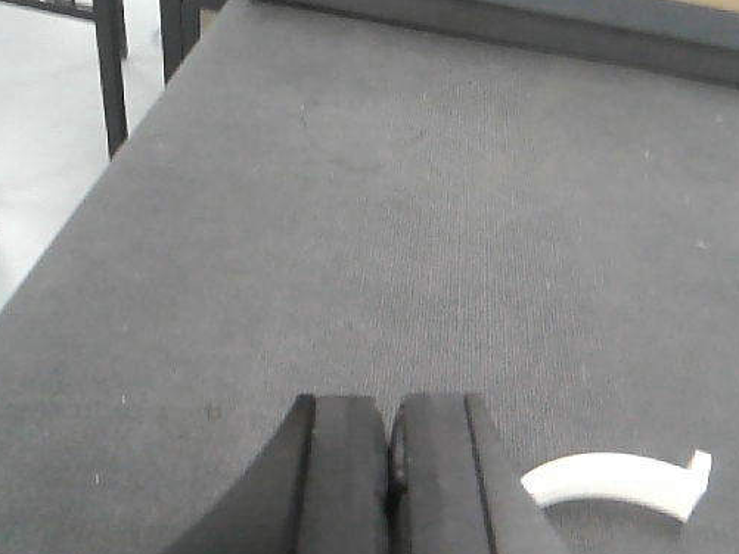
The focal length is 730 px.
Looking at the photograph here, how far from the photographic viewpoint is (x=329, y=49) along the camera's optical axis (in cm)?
72.3

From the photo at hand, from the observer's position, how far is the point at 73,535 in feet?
1.071

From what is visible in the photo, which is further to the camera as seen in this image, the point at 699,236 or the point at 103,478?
the point at 699,236

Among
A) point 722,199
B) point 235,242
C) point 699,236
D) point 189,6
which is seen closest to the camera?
point 235,242

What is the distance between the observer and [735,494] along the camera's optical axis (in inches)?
15.27

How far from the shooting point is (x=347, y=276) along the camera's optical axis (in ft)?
1.551

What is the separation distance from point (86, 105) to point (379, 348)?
1.987m

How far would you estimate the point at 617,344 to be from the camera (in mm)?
459

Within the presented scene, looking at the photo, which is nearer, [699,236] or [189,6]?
[699,236]

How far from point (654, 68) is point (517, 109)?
210mm

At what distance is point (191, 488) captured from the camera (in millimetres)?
349

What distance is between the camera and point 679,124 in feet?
2.288

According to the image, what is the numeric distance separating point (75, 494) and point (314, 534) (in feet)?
0.980

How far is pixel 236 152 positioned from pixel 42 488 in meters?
0.300

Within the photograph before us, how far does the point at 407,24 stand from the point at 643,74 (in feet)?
0.854

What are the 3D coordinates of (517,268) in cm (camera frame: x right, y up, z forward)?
(10.2, 0.5, 50.0)

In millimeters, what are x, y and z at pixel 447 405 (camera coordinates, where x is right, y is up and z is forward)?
(11, -19, 106)

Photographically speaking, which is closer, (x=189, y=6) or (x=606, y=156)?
(x=606, y=156)

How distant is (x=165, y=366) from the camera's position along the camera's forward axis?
0.401m

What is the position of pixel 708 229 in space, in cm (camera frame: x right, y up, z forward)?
(26.7, 3.8, 57.1)

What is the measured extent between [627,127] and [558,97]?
73 mm

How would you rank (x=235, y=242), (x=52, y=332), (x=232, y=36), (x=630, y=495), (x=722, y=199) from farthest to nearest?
(x=232, y=36)
(x=722, y=199)
(x=235, y=242)
(x=52, y=332)
(x=630, y=495)

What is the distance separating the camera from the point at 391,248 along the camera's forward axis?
49.9cm
